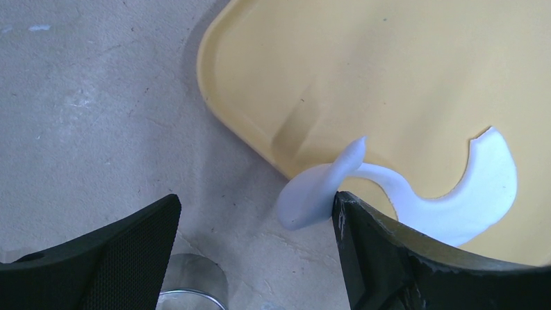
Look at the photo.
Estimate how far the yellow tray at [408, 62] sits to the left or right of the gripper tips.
8.8 centimeters to the right.

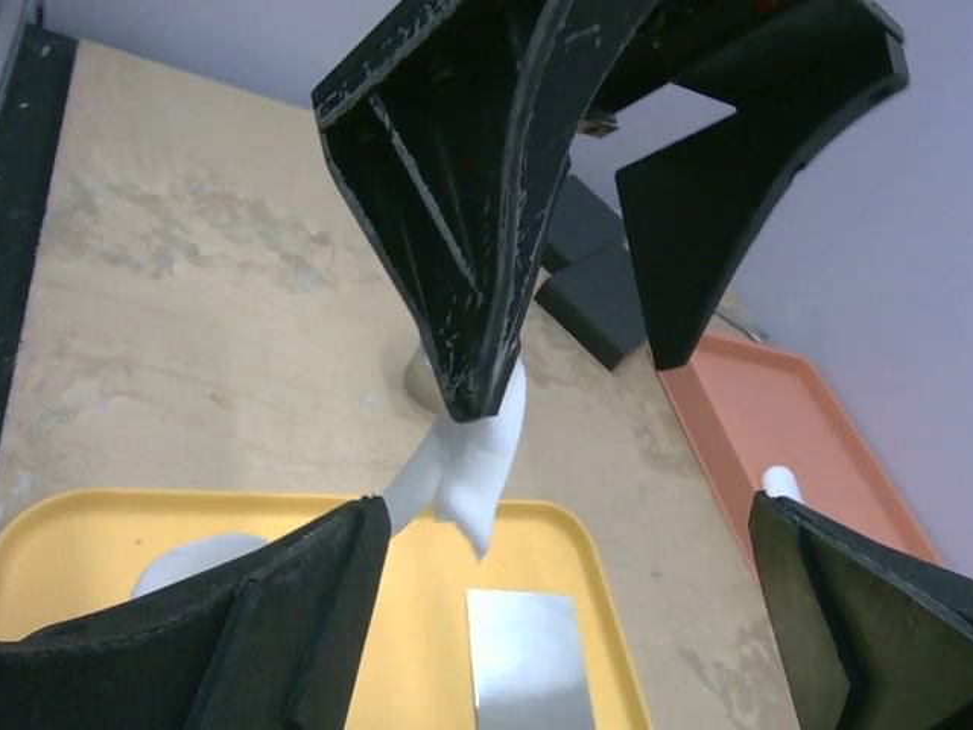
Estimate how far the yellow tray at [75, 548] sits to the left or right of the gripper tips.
22.1 centimeters to the left.

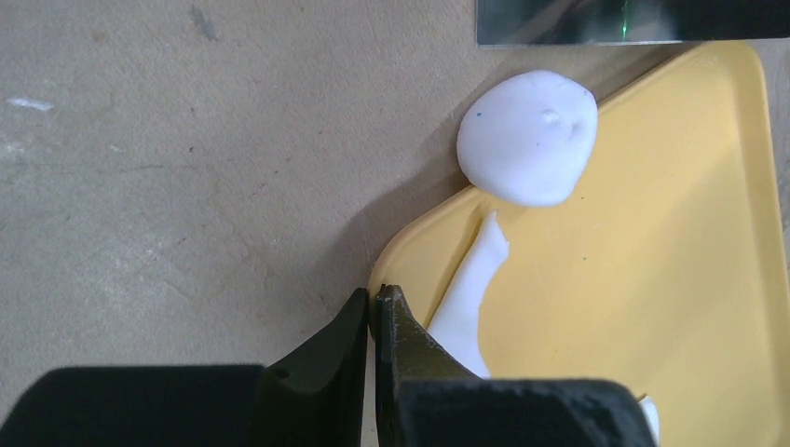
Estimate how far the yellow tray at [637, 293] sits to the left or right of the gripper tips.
13.2 centimeters to the right.

